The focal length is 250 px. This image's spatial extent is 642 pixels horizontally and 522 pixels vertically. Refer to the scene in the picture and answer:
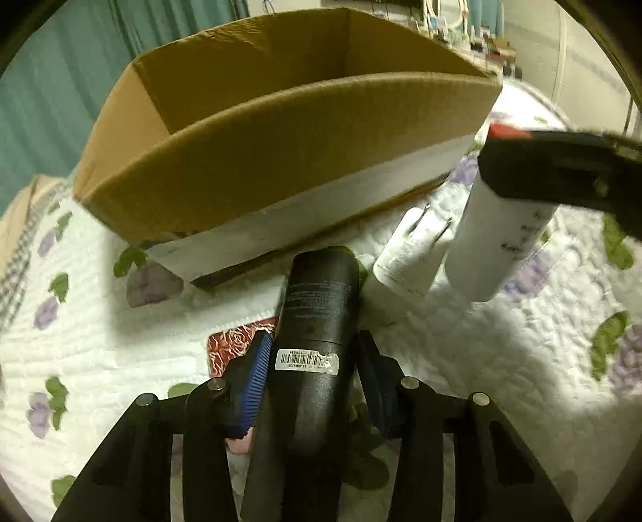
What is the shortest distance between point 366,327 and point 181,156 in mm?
117

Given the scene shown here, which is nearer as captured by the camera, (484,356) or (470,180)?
(484,356)

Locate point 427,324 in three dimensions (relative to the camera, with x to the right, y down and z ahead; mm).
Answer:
(64, 27, 122)

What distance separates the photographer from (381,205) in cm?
15.4

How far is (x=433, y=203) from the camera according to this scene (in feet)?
0.544

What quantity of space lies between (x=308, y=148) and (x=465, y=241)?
7.1 cm

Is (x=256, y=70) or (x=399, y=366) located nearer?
(x=399, y=366)

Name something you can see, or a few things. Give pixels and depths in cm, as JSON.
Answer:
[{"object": "red patterned card", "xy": [235, 341], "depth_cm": 12.9}, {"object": "white tube", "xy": [493, 234], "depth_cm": 6.8}, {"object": "black cylindrical bottle", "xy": [313, 345], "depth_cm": 10.3}, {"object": "cardboard box", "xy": [281, 161], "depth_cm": 8.0}]

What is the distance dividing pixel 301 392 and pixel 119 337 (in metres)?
0.129

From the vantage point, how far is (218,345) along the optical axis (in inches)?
5.00

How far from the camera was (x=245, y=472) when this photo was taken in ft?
0.293

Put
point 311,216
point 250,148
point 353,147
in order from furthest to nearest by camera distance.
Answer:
point 311,216
point 353,147
point 250,148

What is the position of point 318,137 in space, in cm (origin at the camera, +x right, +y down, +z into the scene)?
(0.3, -4.8, 7.7)

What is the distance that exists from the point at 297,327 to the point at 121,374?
121 millimetres

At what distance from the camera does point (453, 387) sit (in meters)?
0.101

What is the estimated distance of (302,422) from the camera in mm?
84

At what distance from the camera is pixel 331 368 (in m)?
0.098

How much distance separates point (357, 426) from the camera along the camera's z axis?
99 mm
